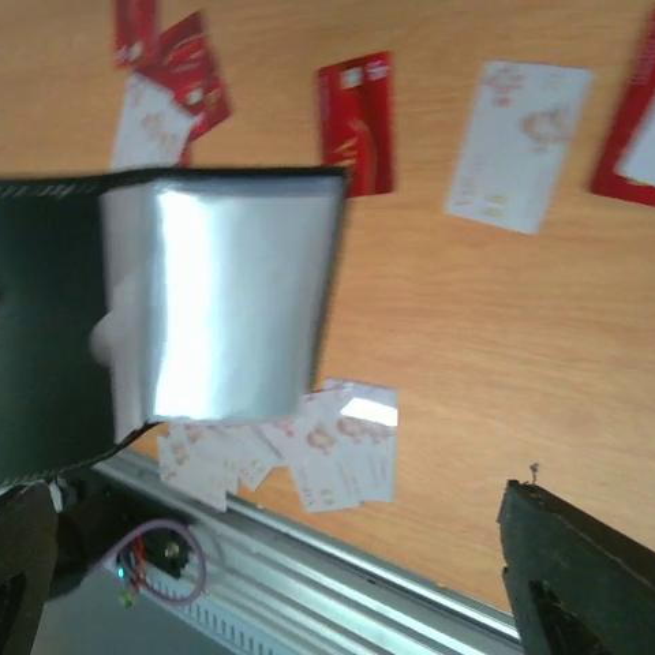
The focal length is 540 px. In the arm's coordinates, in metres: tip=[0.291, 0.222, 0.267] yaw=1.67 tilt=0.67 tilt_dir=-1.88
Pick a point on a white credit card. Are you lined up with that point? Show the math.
White credit card: pixel (530, 103)
Spot straight below the gripper: (548, 310)
Gap right in the image ~ -0.018 m
Gap up in the image ~ 0.110 m
Image right, in the arm's axes = (cos(yaw), sin(yaw)) = (cos(1.67), sin(1.67)) = (-0.099, 0.995)
Image up, in the arm's axes = (-sin(yaw), cos(yaw)) = (-0.995, -0.099)
Move = gap right * image right + gap up * image up = -0.018 * (-0.099, 0.995) + 0.110 * (-0.995, -0.099) = (-0.108, -0.029) m
New position = tip + move = (0.291, 0.222) + (-0.108, -0.029) = (0.183, 0.193) m
Length of the move = sqrt((-0.108)**2 + (-0.029)**2) = 0.112 m
Lined up (within 0.02 m)? 0.112 >= 0.02, so no
